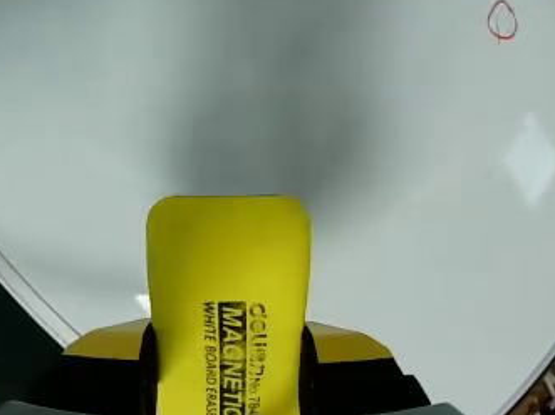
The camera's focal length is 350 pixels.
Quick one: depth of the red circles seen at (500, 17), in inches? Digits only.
7.3
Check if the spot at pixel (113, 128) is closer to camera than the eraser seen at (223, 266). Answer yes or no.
no
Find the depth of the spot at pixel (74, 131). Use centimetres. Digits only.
16.3
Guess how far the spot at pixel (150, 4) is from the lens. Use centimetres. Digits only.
15.8
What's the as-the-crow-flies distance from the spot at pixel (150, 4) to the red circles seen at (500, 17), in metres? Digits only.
0.232
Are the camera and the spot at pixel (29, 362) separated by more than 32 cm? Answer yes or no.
no
